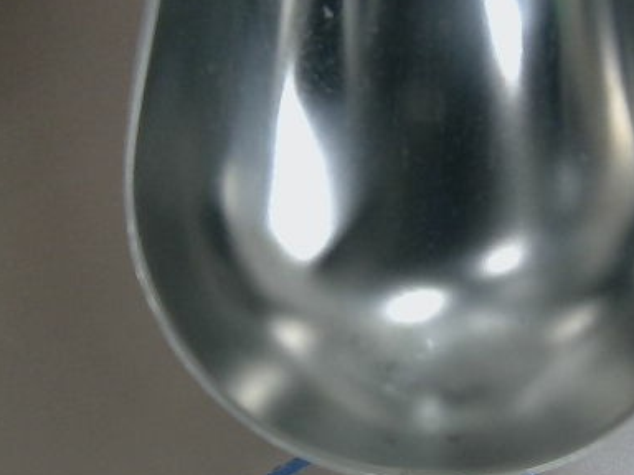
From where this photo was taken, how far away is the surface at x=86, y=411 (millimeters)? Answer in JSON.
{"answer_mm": 381}
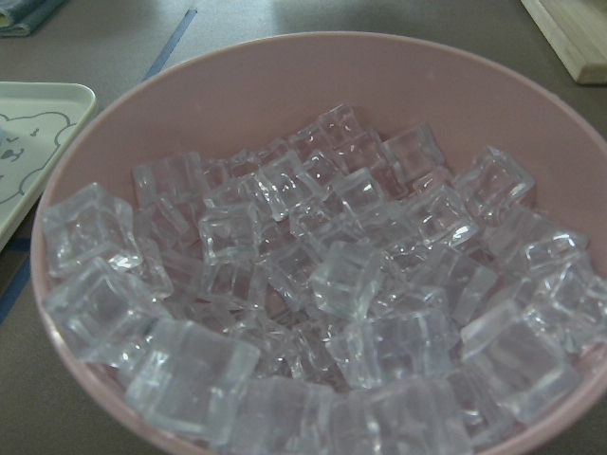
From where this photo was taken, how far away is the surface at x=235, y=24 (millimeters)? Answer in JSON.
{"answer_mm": 447}
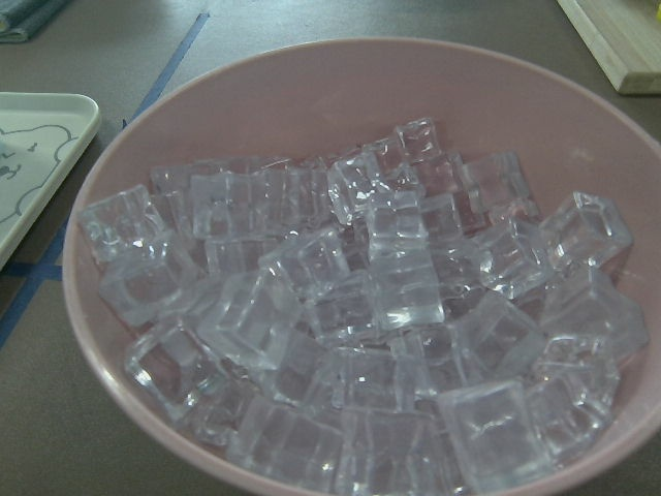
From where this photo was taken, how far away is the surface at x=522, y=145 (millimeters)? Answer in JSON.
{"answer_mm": 212}
